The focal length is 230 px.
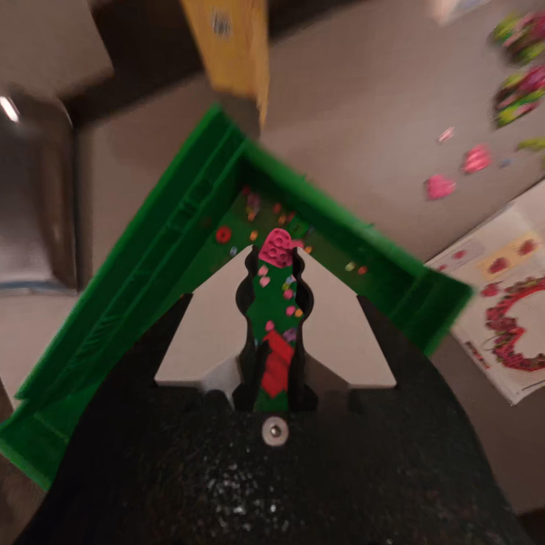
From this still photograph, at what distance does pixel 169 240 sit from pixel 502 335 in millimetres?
341

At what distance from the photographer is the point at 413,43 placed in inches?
9.55

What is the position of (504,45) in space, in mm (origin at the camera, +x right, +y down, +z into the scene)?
(242, -237, 239)

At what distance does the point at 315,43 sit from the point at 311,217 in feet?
0.636

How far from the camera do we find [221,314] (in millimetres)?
85

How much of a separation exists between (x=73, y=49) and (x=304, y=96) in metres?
0.266

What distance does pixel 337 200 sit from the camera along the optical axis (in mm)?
250

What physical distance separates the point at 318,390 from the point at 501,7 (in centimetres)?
41.9

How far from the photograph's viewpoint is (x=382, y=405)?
5.8 centimetres

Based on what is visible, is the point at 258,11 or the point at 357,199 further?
the point at 357,199

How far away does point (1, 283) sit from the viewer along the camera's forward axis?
9.97 inches

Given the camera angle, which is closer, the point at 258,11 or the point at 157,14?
the point at 258,11

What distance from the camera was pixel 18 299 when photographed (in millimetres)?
266

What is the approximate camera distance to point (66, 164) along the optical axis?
249 millimetres

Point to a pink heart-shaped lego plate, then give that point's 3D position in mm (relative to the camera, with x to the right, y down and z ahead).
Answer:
(275,247), at (2, -16, 149)

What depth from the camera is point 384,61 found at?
24.4cm

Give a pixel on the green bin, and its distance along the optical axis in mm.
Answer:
(141, 280), 199 mm

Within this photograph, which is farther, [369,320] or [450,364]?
[450,364]

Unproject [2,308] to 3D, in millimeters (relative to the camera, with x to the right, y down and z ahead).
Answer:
(-316, 43, 267)
